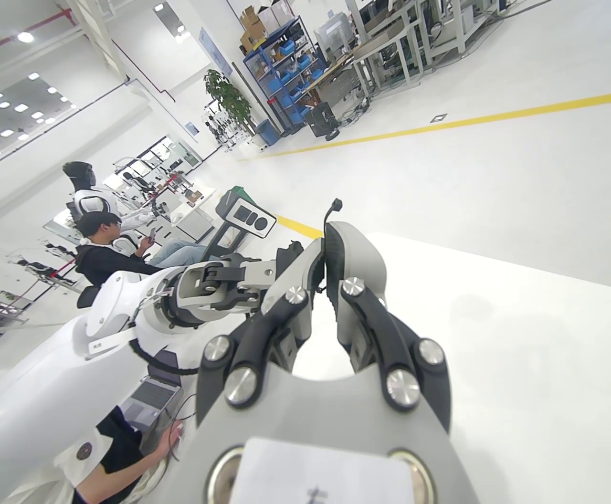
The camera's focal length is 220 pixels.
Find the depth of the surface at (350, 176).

It's about 2.304 metres away.

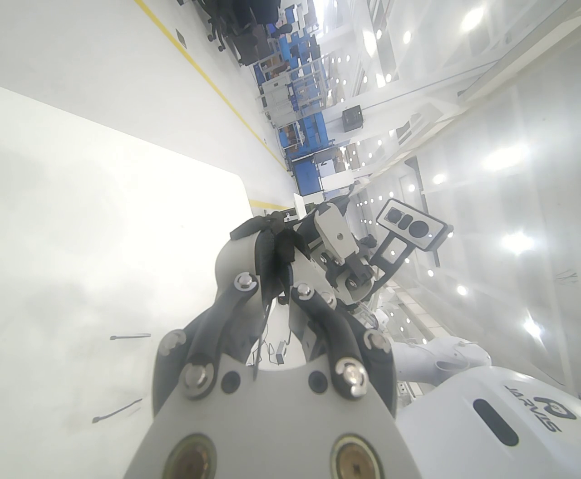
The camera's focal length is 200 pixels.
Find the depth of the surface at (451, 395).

It's about 0.374 metres away.

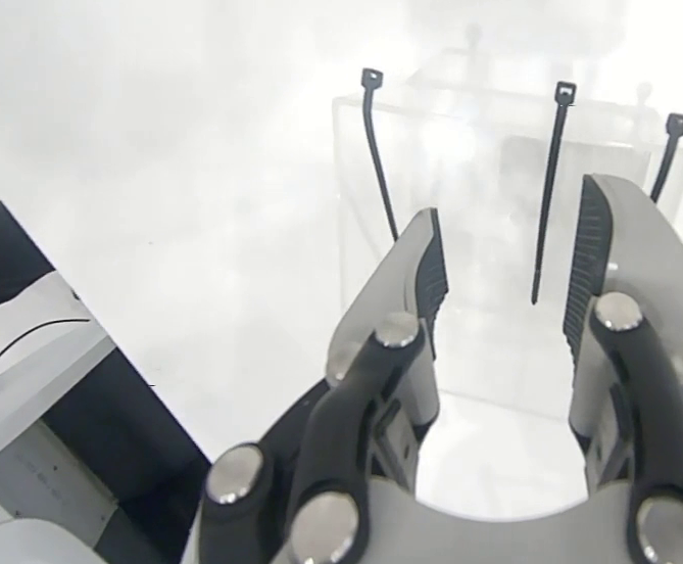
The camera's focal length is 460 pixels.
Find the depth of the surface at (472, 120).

It's about 0.147 metres away.

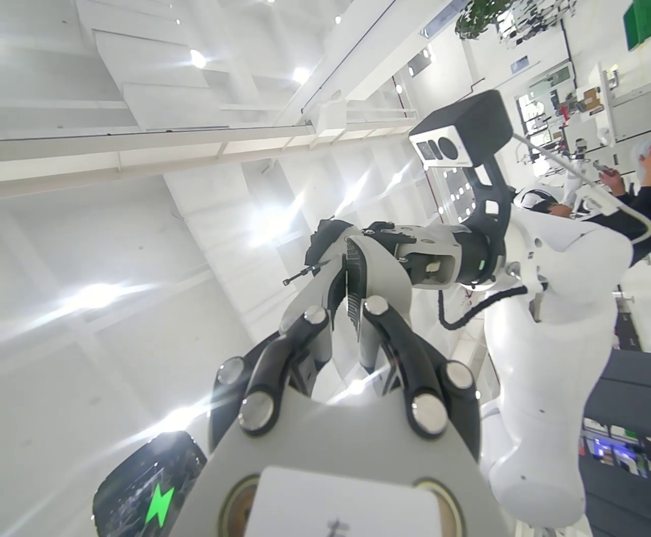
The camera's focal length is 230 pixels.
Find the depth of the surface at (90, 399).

It's about 3.236 metres away.

